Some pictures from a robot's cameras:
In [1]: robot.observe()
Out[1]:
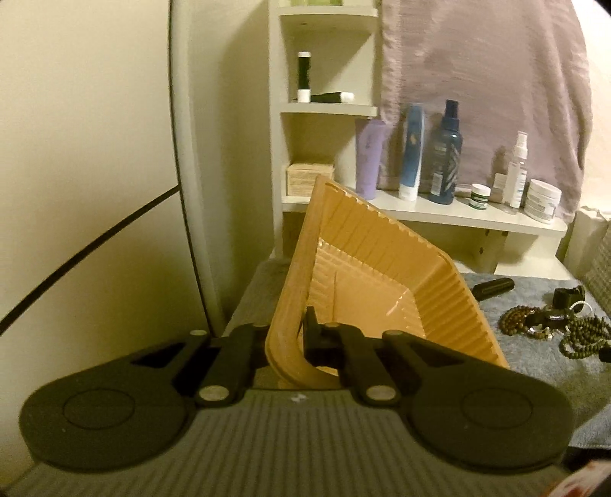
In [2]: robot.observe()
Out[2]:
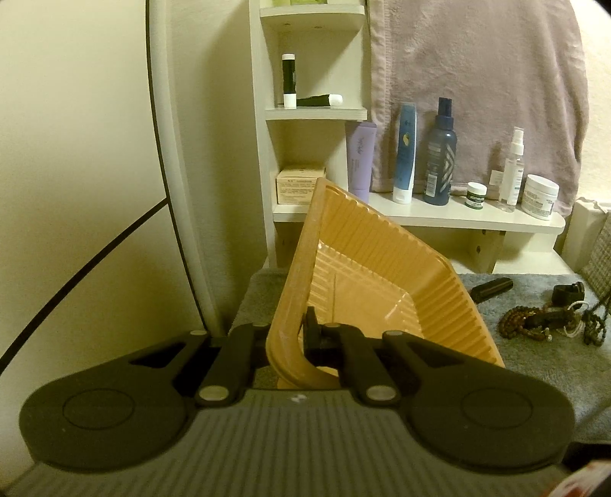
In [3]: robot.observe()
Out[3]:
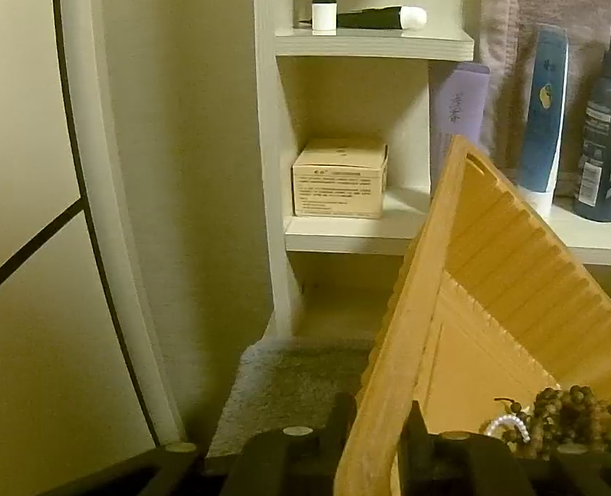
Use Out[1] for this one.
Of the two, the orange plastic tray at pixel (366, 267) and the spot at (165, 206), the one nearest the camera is the orange plastic tray at pixel (366, 267).
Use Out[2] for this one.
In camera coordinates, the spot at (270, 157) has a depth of 330 millimetres.
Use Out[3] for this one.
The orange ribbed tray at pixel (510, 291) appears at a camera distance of 313 millimetres.
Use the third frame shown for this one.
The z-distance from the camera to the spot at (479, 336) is 295 millimetres.
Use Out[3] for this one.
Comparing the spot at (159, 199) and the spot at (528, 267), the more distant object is the spot at (159, 199).
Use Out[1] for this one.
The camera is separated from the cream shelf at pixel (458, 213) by 348 millimetres.
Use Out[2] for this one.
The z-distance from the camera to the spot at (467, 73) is 297 millimetres.
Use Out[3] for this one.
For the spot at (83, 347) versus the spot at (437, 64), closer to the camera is the spot at (437, 64).
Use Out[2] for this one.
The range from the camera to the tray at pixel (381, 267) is 341 millimetres.
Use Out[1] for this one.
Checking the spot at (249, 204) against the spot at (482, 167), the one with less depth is the spot at (482, 167).
